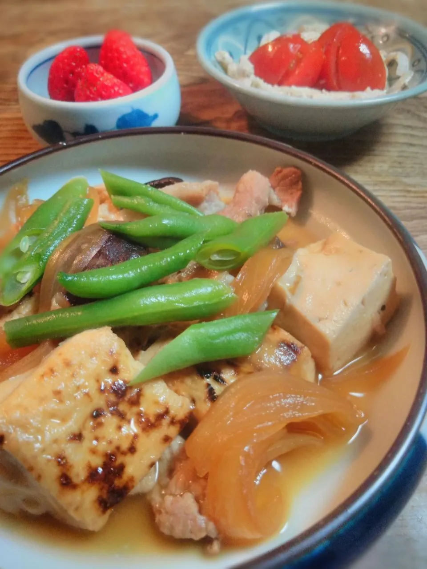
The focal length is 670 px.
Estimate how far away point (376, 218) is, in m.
0.251
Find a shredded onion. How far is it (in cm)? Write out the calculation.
Location: (259, 443)
Edge pixels: (207, 516), (308, 381)
Apparent size = √((308 − 207)² + (516 − 381)²) = 169 px
Real size ≈ 5.1 cm
Depth = focal length × real size ÷ apparent size = 670 × 5.1 ÷ 169 = 20.2 cm
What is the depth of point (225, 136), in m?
0.297
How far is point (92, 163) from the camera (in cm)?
30.4
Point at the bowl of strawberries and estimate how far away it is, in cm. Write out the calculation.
Location: (97, 87)
Edge pixels: (18, 97), (177, 77)
Apparent size = √((177 − 18)² + (97 − 77)²) = 160 px
Real size ≈ 7.4 cm
Depth = focal length × real size ÷ apparent size = 670 × 7.4 ÷ 160 = 31.0 cm
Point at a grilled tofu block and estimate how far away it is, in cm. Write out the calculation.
Location: (230, 370)
Edge pixels: (167, 382), (308, 352)
Apparent size = √((308 − 167)² + (382 − 352)²) = 144 px
Real size ≈ 4.8 cm
Depth = focal length × real size ÷ apparent size = 670 × 4.8 ÷ 144 = 22.3 cm
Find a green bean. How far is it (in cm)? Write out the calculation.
Location: (125, 311)
Edge pixels: (6, 333), (232, 292)
Apparent size = √((232 − 6)² + (333 − 292)²) = 230 px
Real size ≈ 7.5 cm
Depth = focal length × real size ÷ apparent size = 670 × 7.5 ÷ 230 = 21.8 cm
